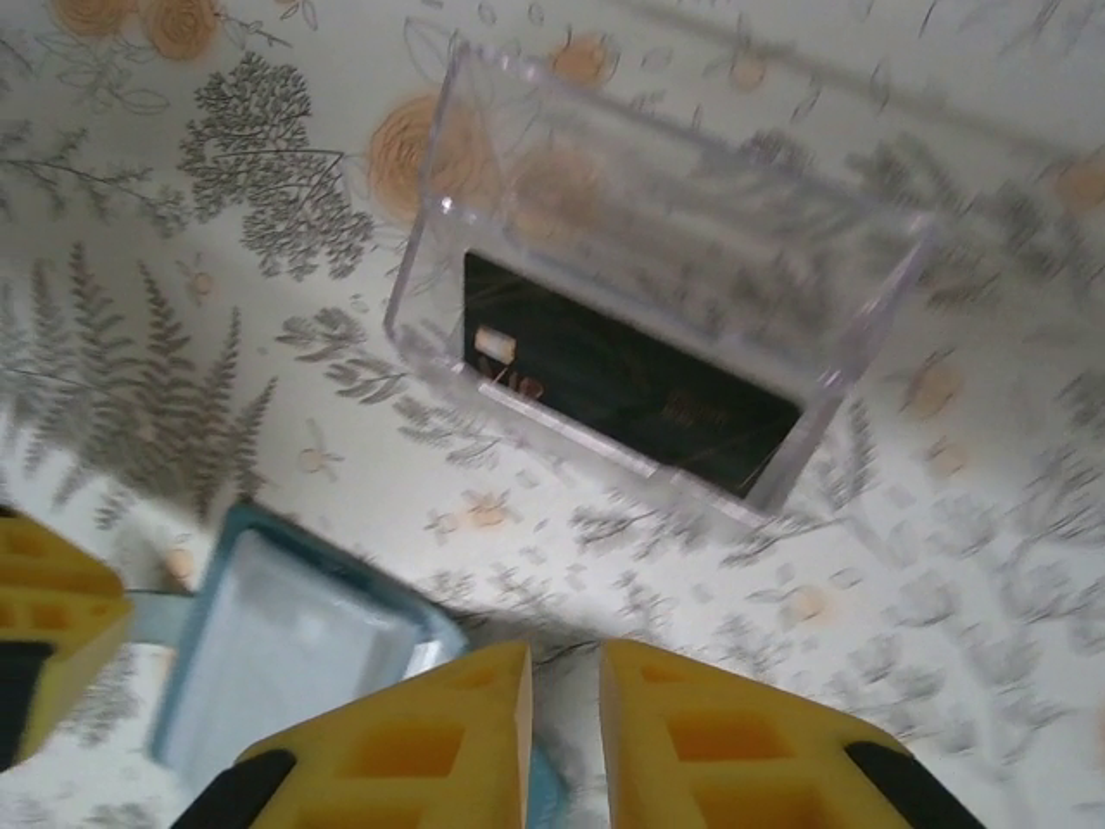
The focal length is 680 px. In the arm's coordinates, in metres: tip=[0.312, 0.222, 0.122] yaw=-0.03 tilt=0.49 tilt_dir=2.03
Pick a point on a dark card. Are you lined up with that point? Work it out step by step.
Dark card: pixel (577, 361)
Where the gripper would land: (650, 531)
Offset right in the picture ~ -0.013 m
Offset up in the picture ~ 0.048 m
Picture right, in the arm's axes = (cos(yaw), sin(yaw)) = (cos(-0.03), sin(-0.03)) = (1.000, -0.030)
Picture up, in the arm's axes = (-sin(yaw), cos(yaw)) = (0.030, 1.000)
Move = offset right * picture right + offset up * picture up = -0.013 * (1.000, -0.030) + 0.048 * (0.030, 1.000) = (-0.012, 0.048) m
Goal = tip + move = (0.312, 0.222) + (-0.012, 0.048) = (0.300, 0.270) m
Length of the move = sqrt((-0.012)**2 + 0.048**2) = 0.049 m
Lined up (within 0.02 m)? 0.049 >= 0.02, so no
